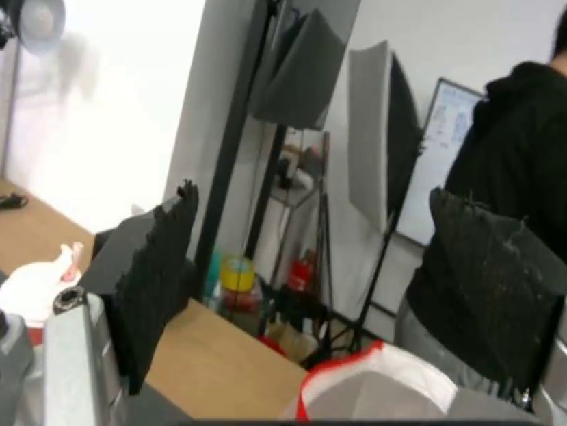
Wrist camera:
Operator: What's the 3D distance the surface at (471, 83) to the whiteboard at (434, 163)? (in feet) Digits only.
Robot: 1.8
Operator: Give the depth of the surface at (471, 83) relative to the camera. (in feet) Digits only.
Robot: 8.5
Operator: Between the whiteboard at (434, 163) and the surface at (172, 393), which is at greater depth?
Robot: whiteboard at (434, 163)
